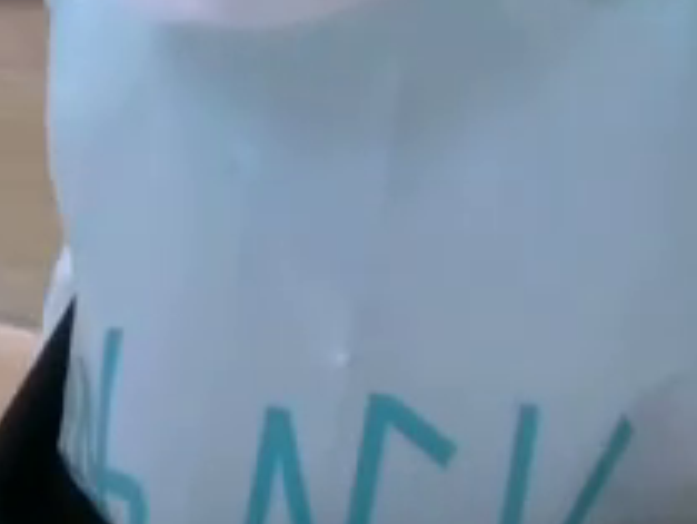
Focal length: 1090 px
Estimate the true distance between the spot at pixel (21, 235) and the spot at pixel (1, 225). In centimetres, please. approx. 1.1 cm
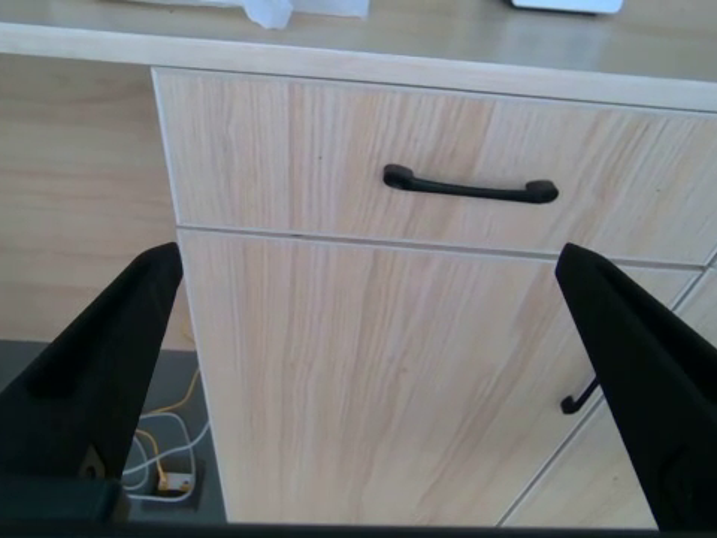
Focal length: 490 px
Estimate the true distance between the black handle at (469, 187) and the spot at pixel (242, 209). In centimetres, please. approx. 15.6 cm
